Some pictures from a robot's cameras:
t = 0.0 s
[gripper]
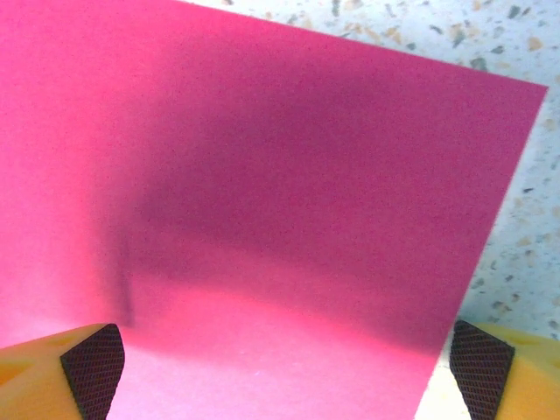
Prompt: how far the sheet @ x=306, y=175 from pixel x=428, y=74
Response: About 3.7 centimetres

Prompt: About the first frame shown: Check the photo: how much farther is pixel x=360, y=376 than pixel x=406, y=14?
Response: About 2.2 centimetres

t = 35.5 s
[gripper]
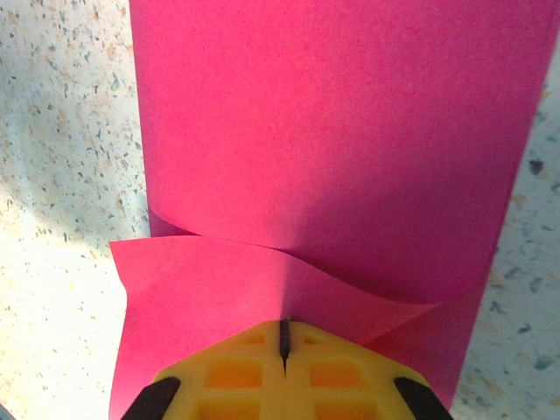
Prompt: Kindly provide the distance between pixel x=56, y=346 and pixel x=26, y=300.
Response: About 3.1 centimetres

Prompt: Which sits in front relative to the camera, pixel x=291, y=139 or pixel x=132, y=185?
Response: Pixel x=291, y=139

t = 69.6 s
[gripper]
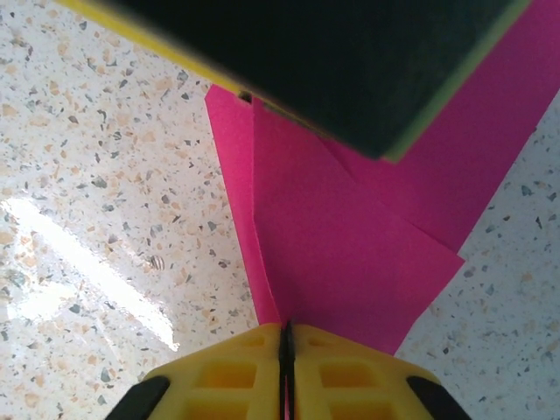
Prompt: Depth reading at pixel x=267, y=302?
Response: About 10.7 centimetres

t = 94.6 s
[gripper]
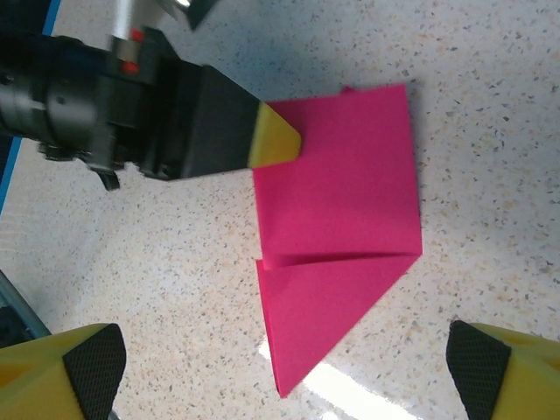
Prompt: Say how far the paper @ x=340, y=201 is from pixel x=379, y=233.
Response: About 2.9 centimetres

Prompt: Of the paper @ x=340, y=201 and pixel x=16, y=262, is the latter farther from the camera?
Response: Yes

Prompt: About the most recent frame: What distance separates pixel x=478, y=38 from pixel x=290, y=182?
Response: About 13.3 centimetres

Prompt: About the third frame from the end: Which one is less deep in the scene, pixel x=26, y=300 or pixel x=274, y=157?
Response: Pixel x=274, y=157

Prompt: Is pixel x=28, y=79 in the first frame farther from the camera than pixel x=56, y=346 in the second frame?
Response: No

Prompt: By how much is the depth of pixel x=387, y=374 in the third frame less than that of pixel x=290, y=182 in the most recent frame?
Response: 14.9 centimetres

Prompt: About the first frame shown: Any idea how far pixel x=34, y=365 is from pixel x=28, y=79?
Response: About 7.2 centimetres

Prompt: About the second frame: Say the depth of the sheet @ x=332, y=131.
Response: About 7.3 centimetres

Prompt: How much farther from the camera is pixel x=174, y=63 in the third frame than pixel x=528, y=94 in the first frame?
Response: 2.8 centimetres

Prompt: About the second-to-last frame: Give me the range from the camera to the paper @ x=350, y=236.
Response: About 10.7 centimetres

